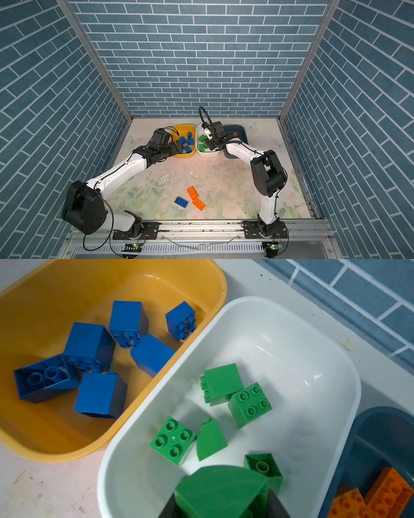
which is deeper the spot at pixel column 411, row 299 or the spot at pixel column 114, row 478 Answer: The spot at pixel column 411, row 299.
depth of the spot at pixel column 136, row 285 relative to the spot at pixel column 146, row 358, how much more
Give it in inches. Answer: 2.5 inches.
Could you work out the distance between the white tub at column 292, row 359 and the spot at pixel column 310, row 456, in inches? Answer: 4.5 inches.
